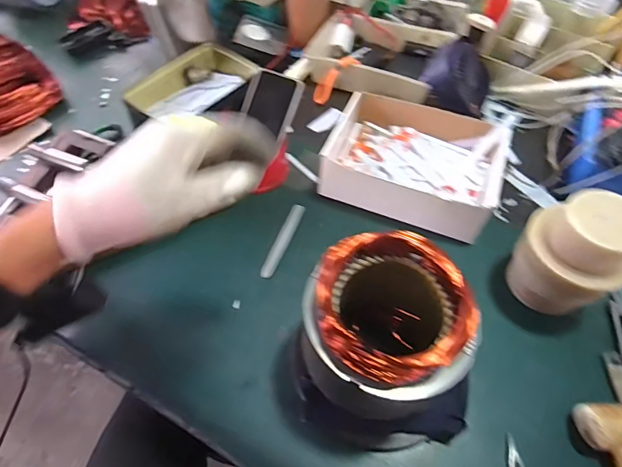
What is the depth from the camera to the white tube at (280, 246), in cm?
59.4
